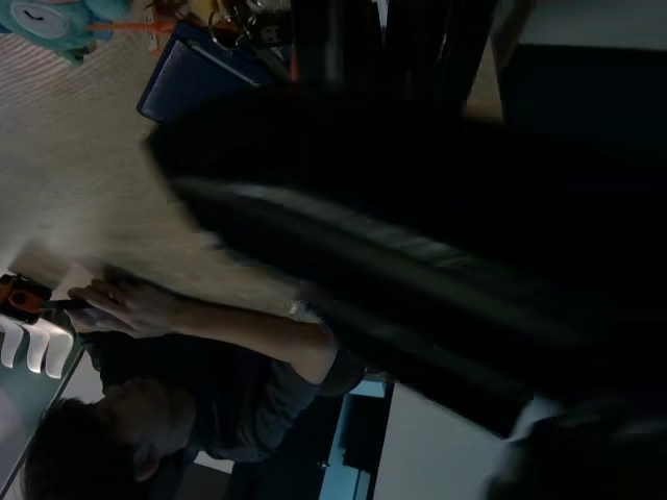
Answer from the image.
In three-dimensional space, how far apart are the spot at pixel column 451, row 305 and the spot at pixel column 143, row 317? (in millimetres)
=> They're about 672 mm apart.
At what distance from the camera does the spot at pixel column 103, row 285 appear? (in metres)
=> Roughly 0.645 m.
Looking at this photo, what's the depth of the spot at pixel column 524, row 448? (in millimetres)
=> 69 mm, roughly.
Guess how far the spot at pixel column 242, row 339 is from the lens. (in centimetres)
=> About 66.9 cm.
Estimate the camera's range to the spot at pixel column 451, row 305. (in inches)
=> Looks like 2.4 in.
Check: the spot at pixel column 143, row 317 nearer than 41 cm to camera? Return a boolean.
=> False
